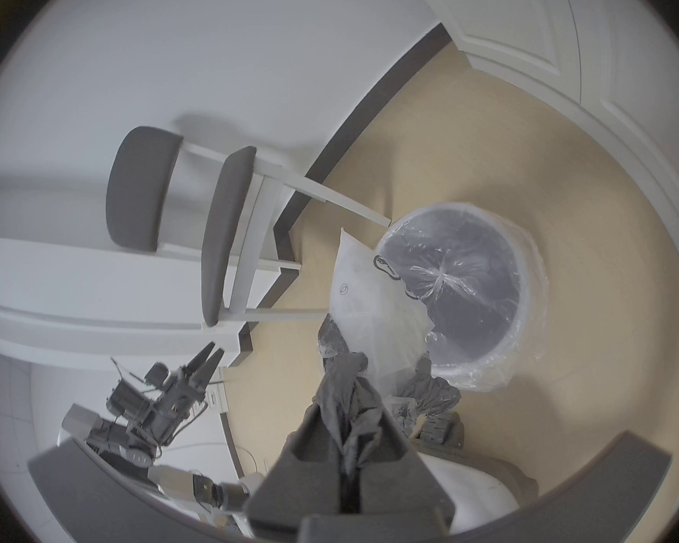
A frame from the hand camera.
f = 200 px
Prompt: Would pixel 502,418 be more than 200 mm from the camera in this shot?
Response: yes

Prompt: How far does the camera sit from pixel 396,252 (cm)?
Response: Depth: 31.5 cm.

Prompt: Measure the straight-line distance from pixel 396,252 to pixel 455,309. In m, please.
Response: It's about 0.131 m.

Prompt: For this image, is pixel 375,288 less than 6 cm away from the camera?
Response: no

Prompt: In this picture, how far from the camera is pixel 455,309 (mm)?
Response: Around 280 mm.

